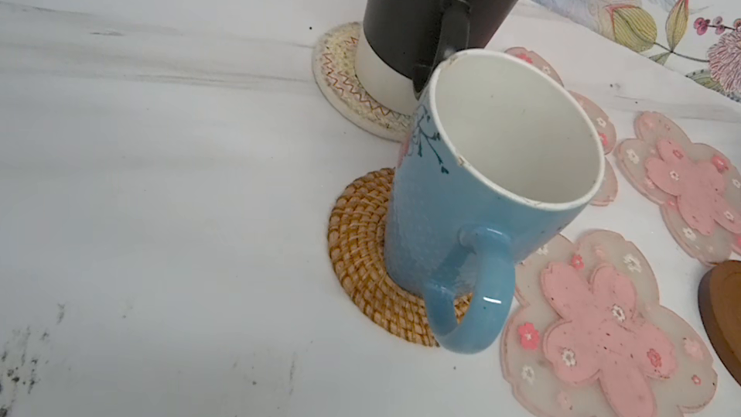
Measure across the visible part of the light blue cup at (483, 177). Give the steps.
Real size ~ 11.8 cm
Edge pixels: (408, 289), (551, 79)
Size in the image = sqrt((551 - 408)**2 + (289 - 79)**2) = 254 px
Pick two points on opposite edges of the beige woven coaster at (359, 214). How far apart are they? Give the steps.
Real size ~ 8.5 cm
Edge pixels: (353, 182), (392, 333)
Size in the image = sqrt((392 - 353)**2 + (333 - 182)**2) = 156 px
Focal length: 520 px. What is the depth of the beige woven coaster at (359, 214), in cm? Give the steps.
Distance = focal length * real size / size in the image = 520 * 8.5 / 156 = 28.3 cm
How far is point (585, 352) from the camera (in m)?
0.304
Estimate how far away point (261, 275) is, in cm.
25.3
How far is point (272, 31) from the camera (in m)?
0.353
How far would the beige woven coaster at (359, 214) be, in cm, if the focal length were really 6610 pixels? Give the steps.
Distance = focal length * real size / size in the image = 6610 * 8.5 / 156 = 360.2 cm
